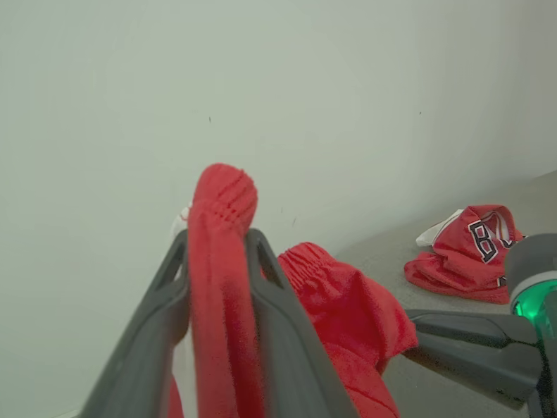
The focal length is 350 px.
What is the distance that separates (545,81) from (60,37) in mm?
1412

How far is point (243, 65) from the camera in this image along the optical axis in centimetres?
62.0

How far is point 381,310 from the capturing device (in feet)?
0.58

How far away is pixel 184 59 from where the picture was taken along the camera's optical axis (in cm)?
55.5

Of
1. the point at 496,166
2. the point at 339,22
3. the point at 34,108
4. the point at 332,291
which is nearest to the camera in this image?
the point at 332,291

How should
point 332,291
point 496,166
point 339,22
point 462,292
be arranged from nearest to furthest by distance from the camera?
point 332,291 < point 462,292 < point 339,22 < point 496,166

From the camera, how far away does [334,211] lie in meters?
0.85

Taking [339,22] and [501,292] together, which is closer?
[501,292]

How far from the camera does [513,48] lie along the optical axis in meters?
1.07

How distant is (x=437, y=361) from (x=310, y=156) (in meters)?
0.60

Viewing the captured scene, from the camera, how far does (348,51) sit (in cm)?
74.3

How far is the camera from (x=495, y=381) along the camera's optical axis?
0.19m

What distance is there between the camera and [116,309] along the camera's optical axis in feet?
1.95

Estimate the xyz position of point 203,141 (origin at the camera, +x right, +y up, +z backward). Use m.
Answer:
(-0.136, 0.124, -0.614)

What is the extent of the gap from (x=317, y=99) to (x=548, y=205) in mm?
586

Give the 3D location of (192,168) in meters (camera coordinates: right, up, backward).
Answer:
(-0.156, 0.075, -0.615)

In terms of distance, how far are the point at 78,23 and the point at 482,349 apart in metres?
0.58

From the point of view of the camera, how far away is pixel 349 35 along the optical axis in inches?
28.81

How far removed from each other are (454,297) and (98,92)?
62.3 centimetres

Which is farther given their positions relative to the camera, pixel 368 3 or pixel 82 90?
pixel 368 3

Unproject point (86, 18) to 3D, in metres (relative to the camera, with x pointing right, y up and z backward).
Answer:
(-0.273, 0.276, -0.456)

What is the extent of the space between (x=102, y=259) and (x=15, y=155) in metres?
0.22

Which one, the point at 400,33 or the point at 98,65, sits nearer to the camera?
the point at 98,65
